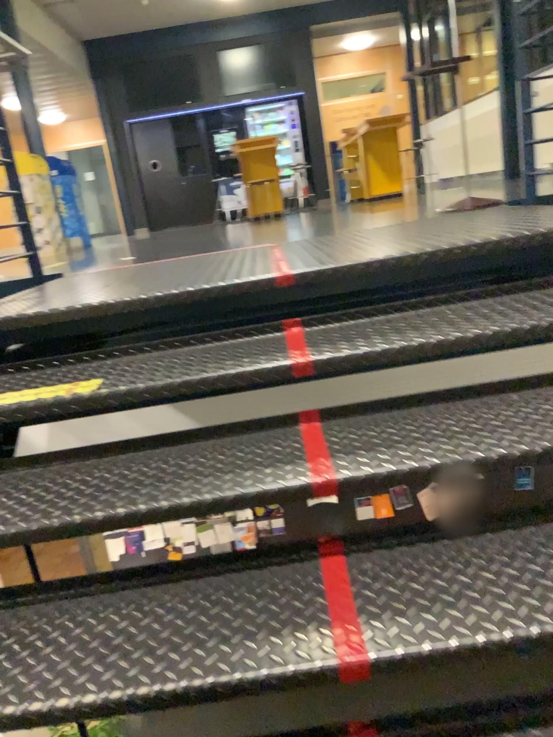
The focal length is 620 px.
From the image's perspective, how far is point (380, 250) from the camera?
1916 mm

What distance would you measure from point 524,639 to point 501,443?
0.41m

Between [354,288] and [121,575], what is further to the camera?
[354,288]

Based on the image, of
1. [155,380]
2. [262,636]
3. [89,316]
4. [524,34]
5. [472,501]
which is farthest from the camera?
[524,34]

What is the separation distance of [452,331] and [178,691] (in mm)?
994

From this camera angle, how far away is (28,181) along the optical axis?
279 centimetres

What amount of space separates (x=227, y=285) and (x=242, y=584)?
0.82m

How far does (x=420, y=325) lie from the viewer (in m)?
1.60

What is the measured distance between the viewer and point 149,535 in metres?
1.25

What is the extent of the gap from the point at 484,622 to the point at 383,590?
0.60ft

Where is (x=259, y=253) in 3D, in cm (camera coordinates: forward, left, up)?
(243, 6, 42)

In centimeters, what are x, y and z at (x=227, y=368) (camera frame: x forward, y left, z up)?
(150, 12, -2)

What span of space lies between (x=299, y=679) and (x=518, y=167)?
254cm

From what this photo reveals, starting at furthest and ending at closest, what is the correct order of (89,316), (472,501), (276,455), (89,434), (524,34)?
(524,34), (89,434), (89,316), (276,455), (472,501)

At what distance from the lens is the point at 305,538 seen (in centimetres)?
127

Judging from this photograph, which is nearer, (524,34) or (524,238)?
(524,238)

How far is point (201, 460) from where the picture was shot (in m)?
1.40

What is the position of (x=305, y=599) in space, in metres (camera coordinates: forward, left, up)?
(1.13, -0.06, -0.44)

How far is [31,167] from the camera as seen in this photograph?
280cm

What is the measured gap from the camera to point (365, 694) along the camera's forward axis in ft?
3.21

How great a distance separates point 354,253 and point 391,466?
934mm

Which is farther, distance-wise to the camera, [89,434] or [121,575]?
[89,434]

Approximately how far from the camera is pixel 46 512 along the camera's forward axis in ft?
4.19
